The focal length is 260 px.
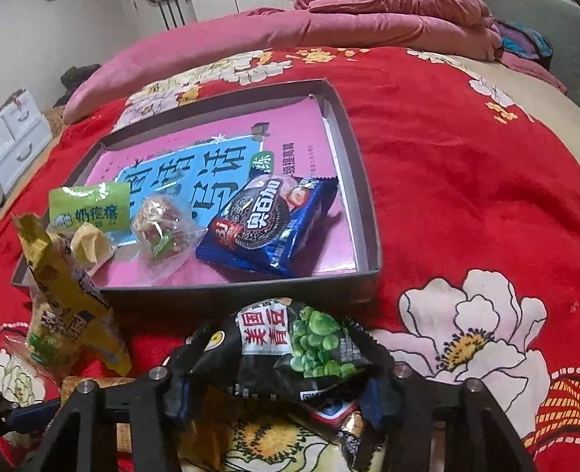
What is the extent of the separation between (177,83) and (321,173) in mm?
415

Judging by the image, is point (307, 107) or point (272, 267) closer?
point (272, 267)

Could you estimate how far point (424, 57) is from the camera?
12.46 inches

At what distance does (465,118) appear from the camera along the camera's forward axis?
7.83 inches

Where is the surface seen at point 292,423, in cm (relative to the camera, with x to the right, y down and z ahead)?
(0.2, 7.7, 8.7)

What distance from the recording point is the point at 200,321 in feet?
0.420

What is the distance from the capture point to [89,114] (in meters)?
0.537

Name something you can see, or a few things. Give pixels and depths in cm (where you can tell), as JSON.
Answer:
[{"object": "blue Oreo pack", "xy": [272, 221], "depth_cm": 12.6}, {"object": "clear-wrapped sweet", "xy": [160, 234]}, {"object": "green milk-snack packet", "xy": [90, 211], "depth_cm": 15.3}, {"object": "dark shallow box", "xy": [360, 179], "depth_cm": 13.9}, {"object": "red flowered bedspread", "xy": [474, 196], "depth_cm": 15.3}]

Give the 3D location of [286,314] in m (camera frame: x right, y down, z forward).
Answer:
(-0.001, 0.029, 0.094)

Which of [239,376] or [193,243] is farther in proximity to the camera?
[193,243]

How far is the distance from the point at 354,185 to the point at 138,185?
19.5 cm

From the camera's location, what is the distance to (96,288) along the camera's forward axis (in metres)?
0.103

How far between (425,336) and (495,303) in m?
0.041

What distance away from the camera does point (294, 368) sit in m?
0.081

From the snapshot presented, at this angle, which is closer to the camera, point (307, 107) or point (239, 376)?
point (239, 376)

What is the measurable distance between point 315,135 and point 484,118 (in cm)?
19.3

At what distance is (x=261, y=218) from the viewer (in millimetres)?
129

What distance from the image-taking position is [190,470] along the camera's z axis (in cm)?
7.3
